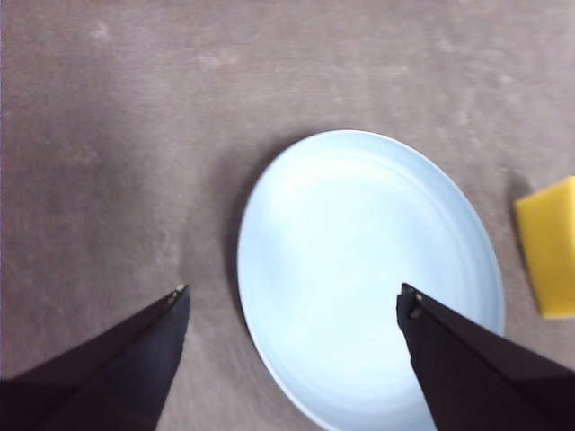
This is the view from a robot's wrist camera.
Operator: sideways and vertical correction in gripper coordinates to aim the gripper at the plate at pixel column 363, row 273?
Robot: right: 0.050 metres / down: 0.071 metres
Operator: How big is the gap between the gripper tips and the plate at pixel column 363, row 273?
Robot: approximately 0.171 metres
